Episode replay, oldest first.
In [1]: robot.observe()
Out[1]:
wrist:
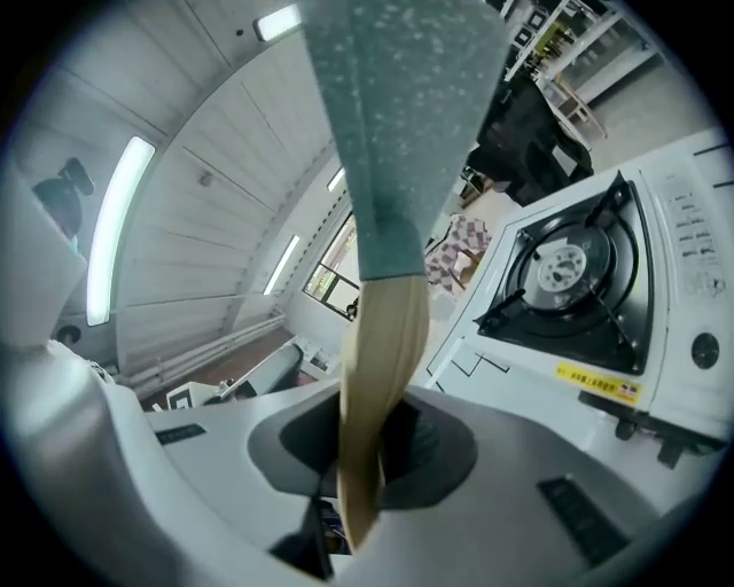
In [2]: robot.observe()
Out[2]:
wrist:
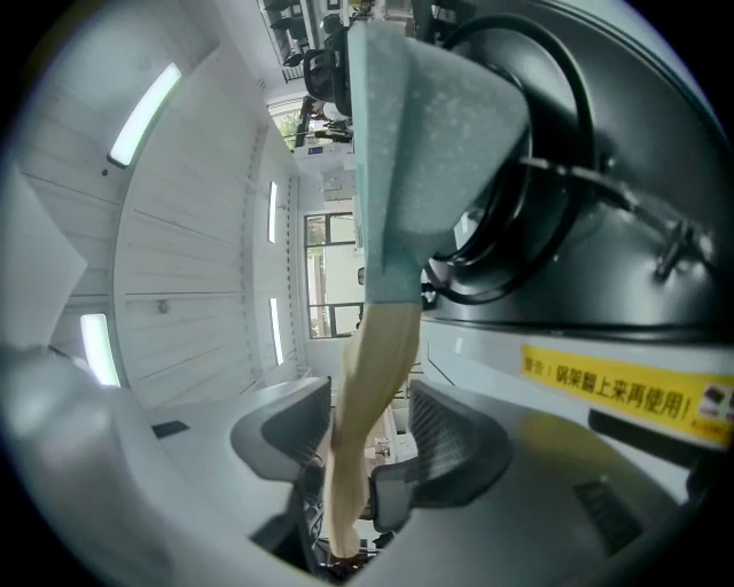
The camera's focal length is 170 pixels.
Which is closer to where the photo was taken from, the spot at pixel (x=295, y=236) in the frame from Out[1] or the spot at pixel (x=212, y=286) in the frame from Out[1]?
The spot at pixel (x=212, y=286) in the frame from Out[1]
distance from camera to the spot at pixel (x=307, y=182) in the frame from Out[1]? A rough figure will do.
Approx. 8 feet
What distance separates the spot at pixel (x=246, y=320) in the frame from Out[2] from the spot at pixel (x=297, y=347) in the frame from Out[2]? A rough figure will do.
Approx. 7 feet
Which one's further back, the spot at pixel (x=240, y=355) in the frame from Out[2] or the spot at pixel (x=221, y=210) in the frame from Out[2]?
The spot at pixel (x=240, y=355) in the frame from Out[2]
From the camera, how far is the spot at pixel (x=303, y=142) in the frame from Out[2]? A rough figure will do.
Approx. 14 feet
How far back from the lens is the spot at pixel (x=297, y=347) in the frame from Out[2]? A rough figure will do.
Approx. 14 feet
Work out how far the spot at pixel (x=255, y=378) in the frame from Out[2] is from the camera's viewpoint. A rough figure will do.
Approx. 8 feet
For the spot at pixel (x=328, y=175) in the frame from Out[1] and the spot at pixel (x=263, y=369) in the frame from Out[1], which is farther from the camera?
The spot at pixel (x=328, y=175) in the frame from Out[1]
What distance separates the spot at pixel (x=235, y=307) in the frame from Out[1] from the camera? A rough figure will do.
Approx. 8 feet
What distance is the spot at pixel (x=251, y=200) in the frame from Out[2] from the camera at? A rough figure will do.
Approx. 8 feet
